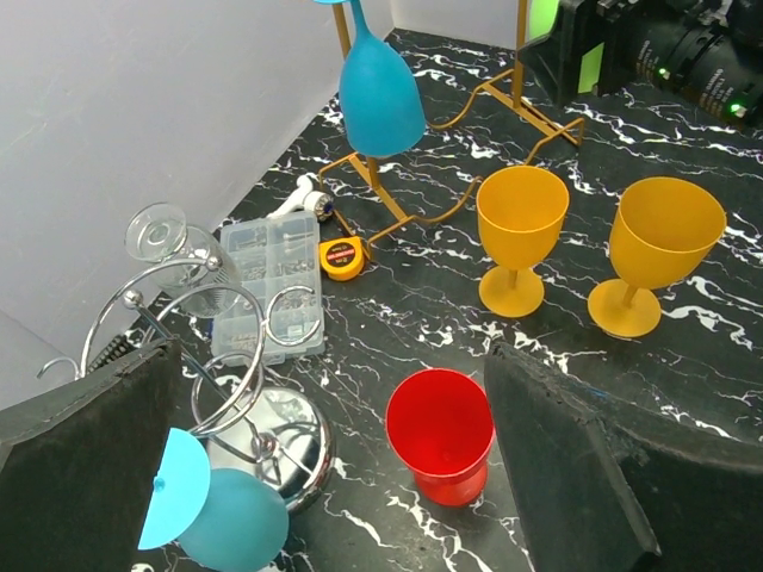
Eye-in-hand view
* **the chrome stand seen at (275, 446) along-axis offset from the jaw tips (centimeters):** 14.6
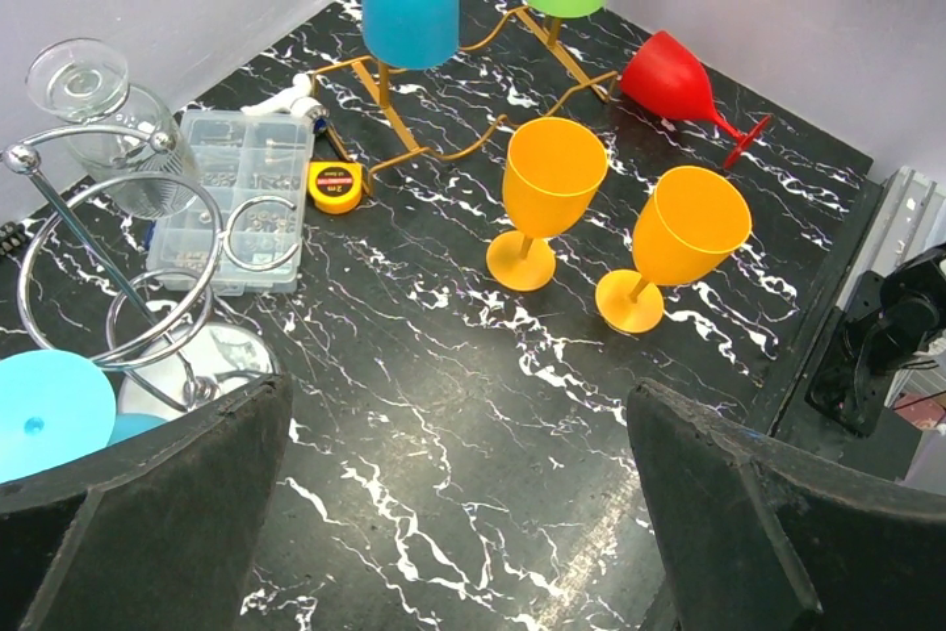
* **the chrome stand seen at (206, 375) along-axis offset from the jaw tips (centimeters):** 20.4
